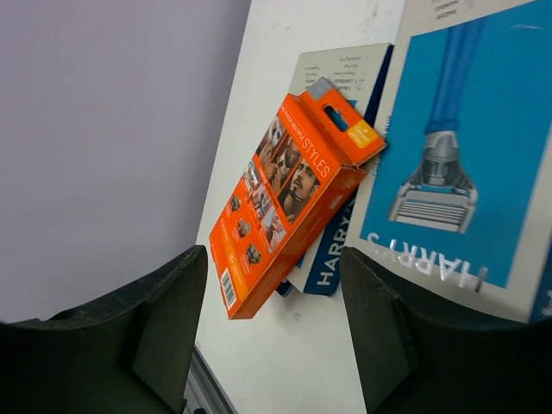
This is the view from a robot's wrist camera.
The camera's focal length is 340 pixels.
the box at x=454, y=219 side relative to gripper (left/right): right
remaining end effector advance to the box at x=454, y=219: 2 centimetres
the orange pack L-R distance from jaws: right: 2 centimetres
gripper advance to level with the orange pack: 9 centimetres
